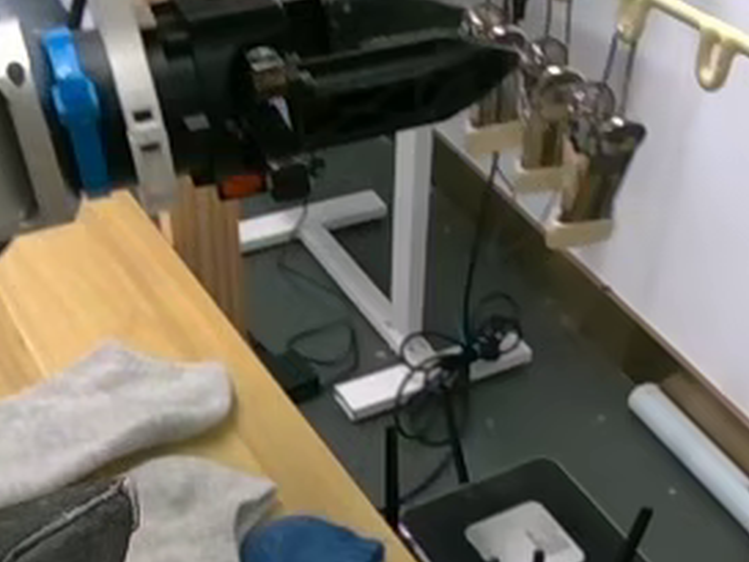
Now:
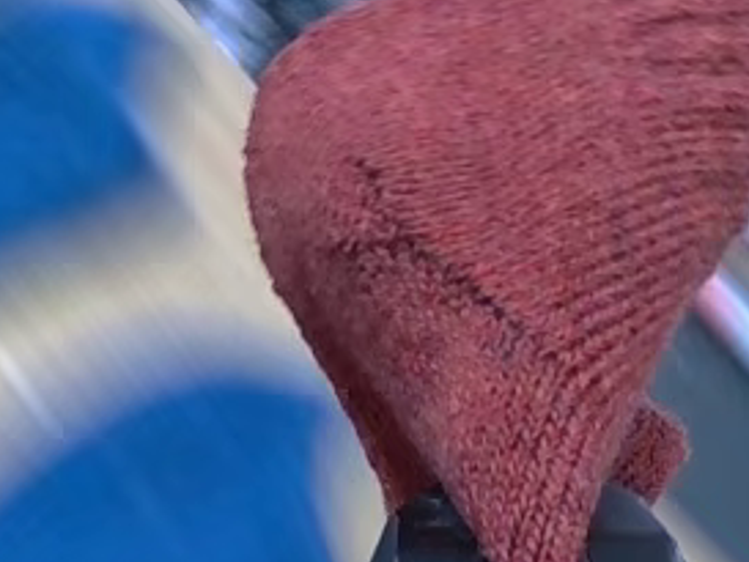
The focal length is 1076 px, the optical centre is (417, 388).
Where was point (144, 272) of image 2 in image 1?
out of view
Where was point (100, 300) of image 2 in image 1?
out of view
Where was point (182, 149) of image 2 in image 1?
out of view
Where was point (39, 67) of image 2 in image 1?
out of view
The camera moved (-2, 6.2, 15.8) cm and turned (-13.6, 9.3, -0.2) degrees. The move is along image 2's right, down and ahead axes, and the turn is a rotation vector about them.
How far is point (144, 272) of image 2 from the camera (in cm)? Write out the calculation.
Same point in image 1: out of view, so can't triangulate
Depth by eye ≈ 26.5 cm
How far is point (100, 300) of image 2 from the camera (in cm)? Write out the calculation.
Same point in image 1: out of view, so can't triangulate
Depth by eye ≈ 25.8 cm
